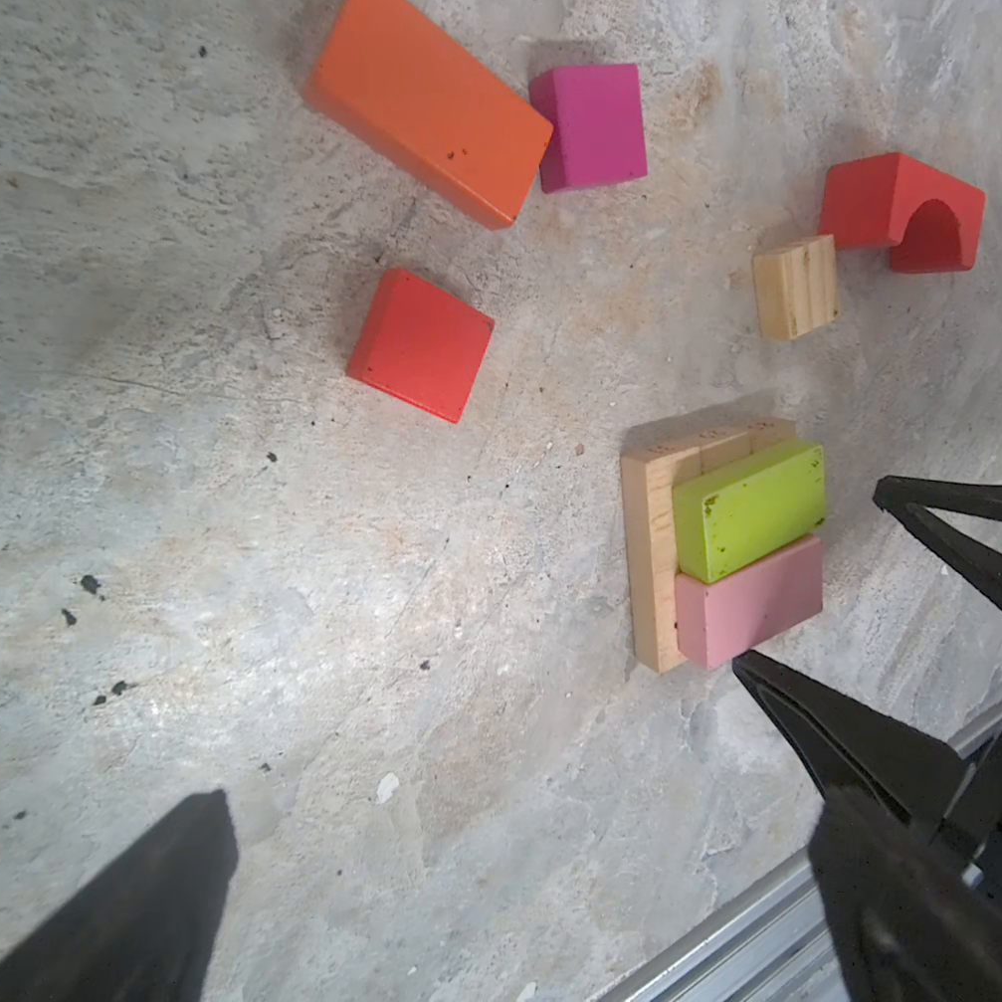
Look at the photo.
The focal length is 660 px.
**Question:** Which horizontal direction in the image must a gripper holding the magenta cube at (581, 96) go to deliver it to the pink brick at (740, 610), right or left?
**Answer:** right

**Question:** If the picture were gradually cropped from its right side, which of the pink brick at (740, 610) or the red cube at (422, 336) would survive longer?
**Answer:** the red cube

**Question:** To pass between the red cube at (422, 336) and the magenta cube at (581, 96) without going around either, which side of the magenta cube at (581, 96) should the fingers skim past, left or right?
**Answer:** left

